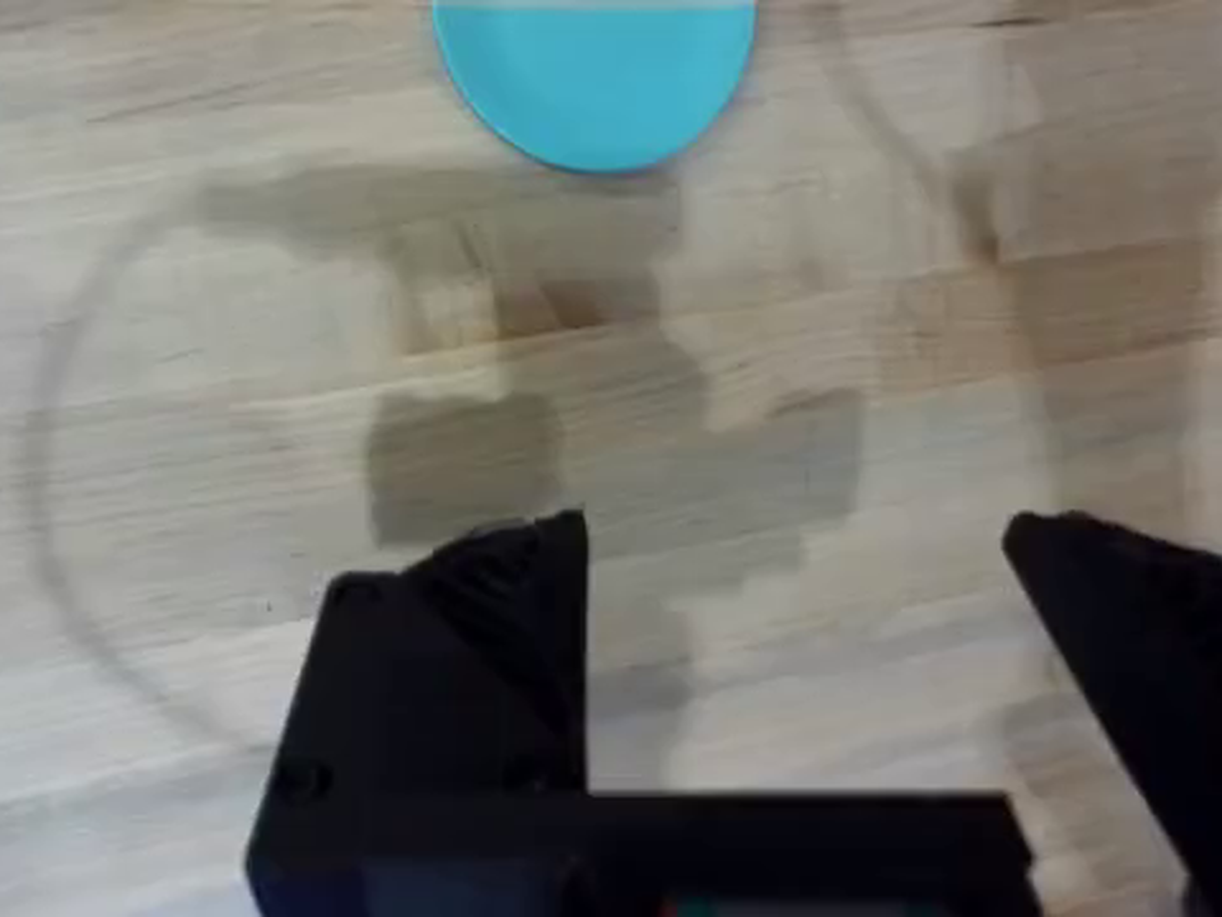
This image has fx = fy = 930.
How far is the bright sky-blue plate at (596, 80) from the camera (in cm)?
33.2
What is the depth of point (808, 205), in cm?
35.6
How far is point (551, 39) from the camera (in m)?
0.324
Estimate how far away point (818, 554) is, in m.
0.382
